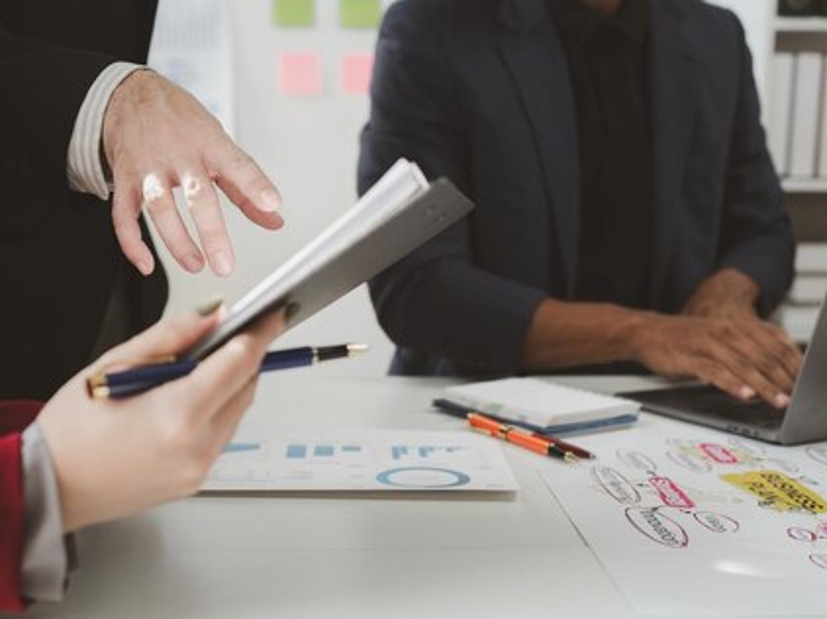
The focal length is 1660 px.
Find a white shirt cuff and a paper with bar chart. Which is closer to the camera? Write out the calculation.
White shirt cuff: at (42, 523), depth ~ 78.3 cm
Paper with bar chart: at (359, 461), depth ~ 110.0 cm
Depths: 78.3 < 110.0
Closer to the camera: white shirt cuff
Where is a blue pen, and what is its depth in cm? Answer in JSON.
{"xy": [187, 367], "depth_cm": 78.6}
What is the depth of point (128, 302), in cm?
147.8
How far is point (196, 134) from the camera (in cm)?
96.2
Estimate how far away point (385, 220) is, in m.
0.758
